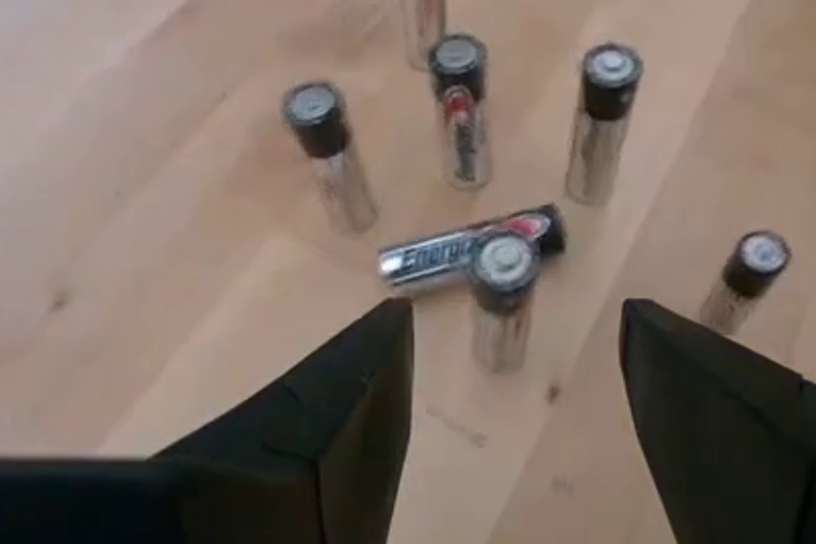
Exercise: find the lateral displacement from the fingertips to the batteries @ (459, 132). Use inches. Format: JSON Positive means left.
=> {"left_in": 0.5}
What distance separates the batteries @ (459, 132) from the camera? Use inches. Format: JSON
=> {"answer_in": 6.9}
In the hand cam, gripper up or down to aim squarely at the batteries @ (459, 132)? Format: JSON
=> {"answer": "up"}
